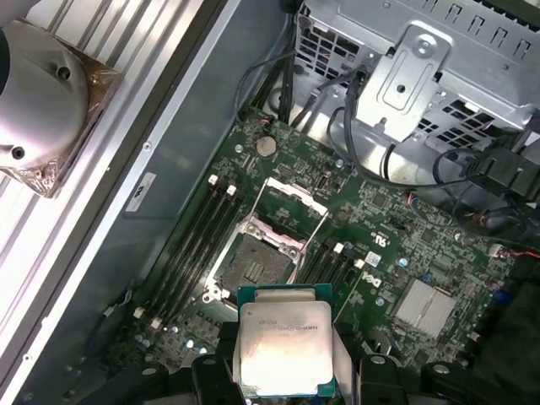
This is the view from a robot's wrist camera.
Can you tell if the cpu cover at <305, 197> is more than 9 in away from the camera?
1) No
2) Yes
2
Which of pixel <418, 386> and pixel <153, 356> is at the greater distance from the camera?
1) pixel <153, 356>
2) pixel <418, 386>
1
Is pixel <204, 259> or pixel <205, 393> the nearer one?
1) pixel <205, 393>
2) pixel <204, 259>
1
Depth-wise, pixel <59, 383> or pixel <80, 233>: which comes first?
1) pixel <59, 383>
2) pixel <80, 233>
2
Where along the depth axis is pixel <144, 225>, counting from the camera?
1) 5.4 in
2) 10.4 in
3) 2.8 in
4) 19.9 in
2
